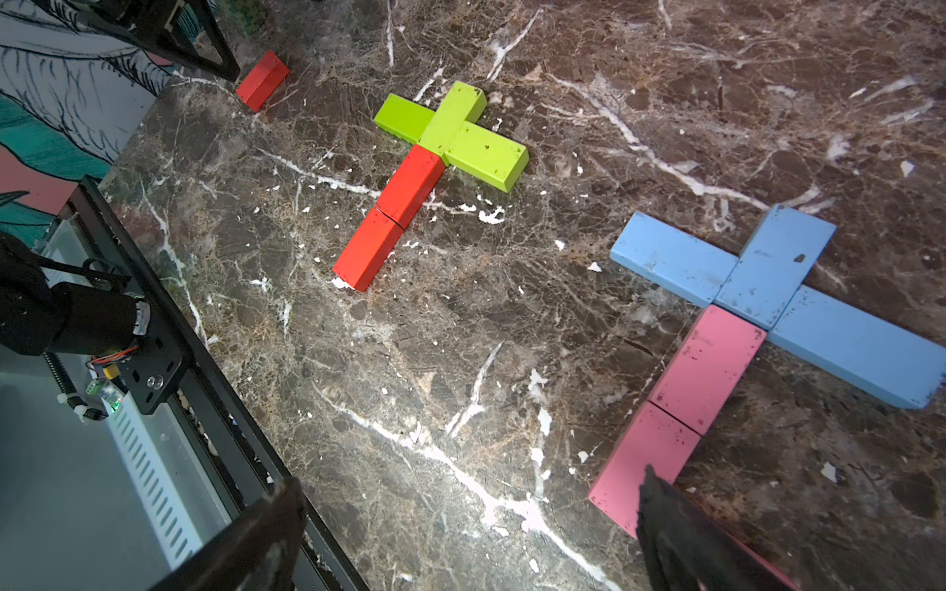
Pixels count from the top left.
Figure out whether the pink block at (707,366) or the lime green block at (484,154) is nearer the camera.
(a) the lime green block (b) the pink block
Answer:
b
